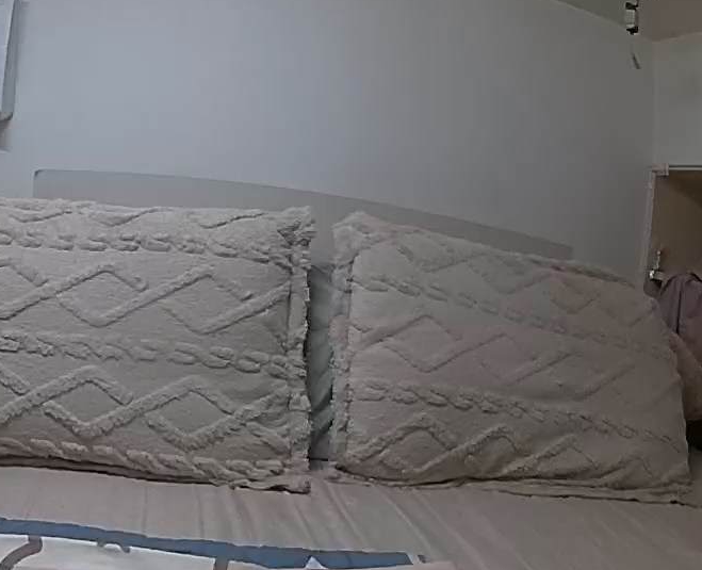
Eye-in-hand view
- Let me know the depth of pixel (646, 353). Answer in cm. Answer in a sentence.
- The depth at pixel (646, 353) is 109.5 cm.
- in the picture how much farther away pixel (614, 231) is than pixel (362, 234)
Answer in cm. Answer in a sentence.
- The camera's distance to pixel (614, 231) is greater than its distance to pixel (362, 234) by 53.5 cm.
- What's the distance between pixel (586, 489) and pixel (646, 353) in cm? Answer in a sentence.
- The distance separating pixel (586, 489) and pixel (646, 353) is roughly 28.4 cm.
